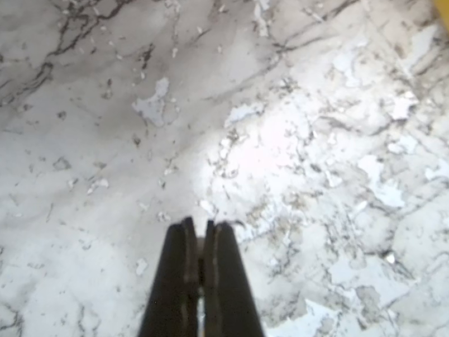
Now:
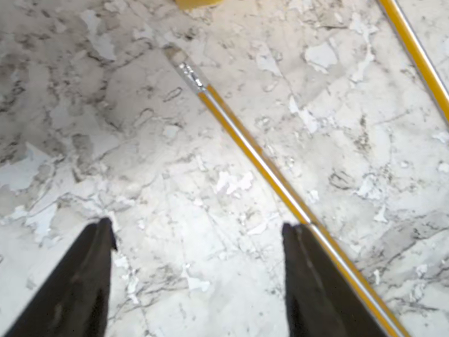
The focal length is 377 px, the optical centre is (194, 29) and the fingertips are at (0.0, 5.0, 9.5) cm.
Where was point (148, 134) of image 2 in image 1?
[444, 278]
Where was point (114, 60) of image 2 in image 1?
[402, 207]
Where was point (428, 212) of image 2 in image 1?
out of view
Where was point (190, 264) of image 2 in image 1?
out of view
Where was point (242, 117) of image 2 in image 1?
out of view
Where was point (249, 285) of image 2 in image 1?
out of view
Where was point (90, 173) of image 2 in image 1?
[377, 320]
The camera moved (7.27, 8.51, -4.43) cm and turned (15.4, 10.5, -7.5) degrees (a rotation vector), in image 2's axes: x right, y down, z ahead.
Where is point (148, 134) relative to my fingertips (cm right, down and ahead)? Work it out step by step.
In image 1: (444, 278)
Lens distortion: small
Corrected for the turn = (444, 278) rotated by (-15.4, -10.5, 7.5) degrees = (358, 454)
Shift in y = 454 - 134 = 320 px
Pixels from centre = 454 - 29 = 425 px
Depth = (focal length * move down - pixels from centre * move ahead) / shift = (377 * 8.51 - 425 * (-4.43)) / 320 = (3208.27 - (-1882.75)) / 320 = 5091.02 / 320 = 15.9 cm
Right of the camera: about -1.9 cm
Down from the camera: about 4.2 cm
Offset = (right, down, depth) - fingertips = (-1.9, 4.2, 15.9) - (0.0, 5.0, 9.5) = (-1.9, -0.8, 6.4) cm
Between the fingers? no
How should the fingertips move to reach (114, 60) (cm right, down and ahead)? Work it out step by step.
In image 1: (402, 207)
Lens distortion: small
Corrected for the turn = (402, 207) rotated by (-15.4, -10.5, 7.5) degrees = (315, 356)
Shift in y = 356 - 60 = 296 px
Pixels from centre = 356 - 29 = 327 px
Depth = (focal length * move down - pixels from centre * move ahead) / shift = (377 * 8.51 - 327 * (-4.43)) / 296 = (3208.27 - (-1448.61)) / 296 = 4656.88 / 296 = 15.7 cm
Right of the camera = (x - centre x) * depth / focal length = (114 - 194) * 15.7 / 377 = -3.3 cm
Down from the camera = (y - centre y) * depth / focal length = (60 - 29) * 15.7 / 377 = 1.3 cm
Offset = (right, down, depth) - fingertips = (-3.3, 1.3, 15.7) - (0.0, 5.0, 9.5) = (-3.3, -3.7, 6.2) cm
Between the fingers? no
